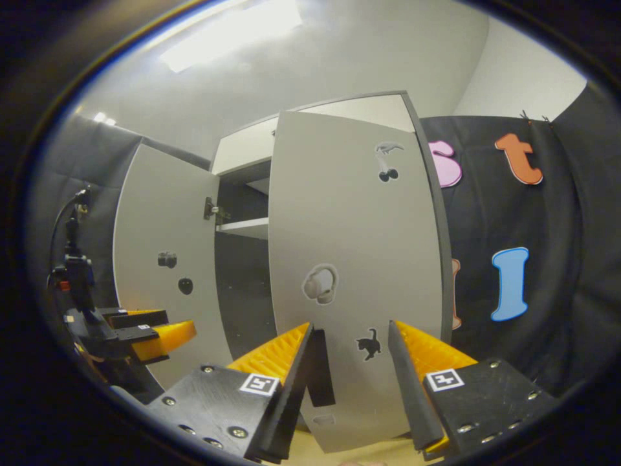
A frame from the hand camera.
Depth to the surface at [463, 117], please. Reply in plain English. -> The surface at [463, 117] is at a depth of 62.5 cm.
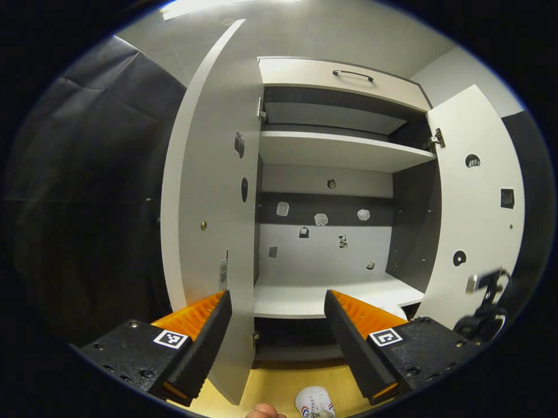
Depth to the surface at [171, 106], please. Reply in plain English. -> The surface at [171, 106] is at a depth of 60.9 cm.
